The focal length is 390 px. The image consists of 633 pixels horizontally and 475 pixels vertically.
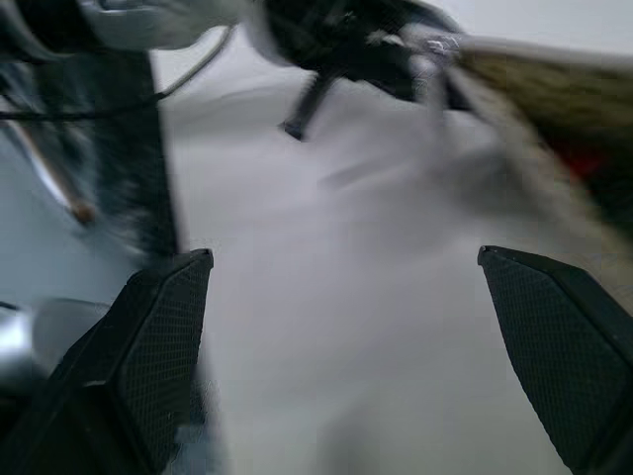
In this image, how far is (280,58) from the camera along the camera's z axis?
7.53 inches

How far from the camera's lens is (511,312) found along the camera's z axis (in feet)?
0.289

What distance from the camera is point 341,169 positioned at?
0.700 ft

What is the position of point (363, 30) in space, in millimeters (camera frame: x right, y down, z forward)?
(23, -90, 168)

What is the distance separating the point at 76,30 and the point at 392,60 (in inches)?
7.82

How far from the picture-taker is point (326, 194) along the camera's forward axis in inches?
8.07

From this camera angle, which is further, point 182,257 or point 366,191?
point 366,191

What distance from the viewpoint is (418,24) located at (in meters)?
0.155

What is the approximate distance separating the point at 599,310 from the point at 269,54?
17.7cm

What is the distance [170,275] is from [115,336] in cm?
1.7

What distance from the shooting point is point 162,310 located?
0.069m

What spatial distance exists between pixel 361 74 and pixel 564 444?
157mm

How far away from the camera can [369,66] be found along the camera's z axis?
0.568 feet

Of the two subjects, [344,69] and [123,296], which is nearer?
[123,296]

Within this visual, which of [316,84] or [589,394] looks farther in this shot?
[316,84]

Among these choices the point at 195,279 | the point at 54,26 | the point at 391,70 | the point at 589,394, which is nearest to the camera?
the point at 589,394

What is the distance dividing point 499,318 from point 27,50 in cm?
30.8

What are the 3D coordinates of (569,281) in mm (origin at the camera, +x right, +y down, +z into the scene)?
(47, 8, 71)

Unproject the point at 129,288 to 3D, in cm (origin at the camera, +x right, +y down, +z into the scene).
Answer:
(-3.4, 1.0, 7.2)

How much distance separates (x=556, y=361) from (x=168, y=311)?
2.82 inches

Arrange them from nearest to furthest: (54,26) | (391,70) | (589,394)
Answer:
(589,394) → (391,70) → (54,26)

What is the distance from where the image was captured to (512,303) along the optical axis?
0.287ft

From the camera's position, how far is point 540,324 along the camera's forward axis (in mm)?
76
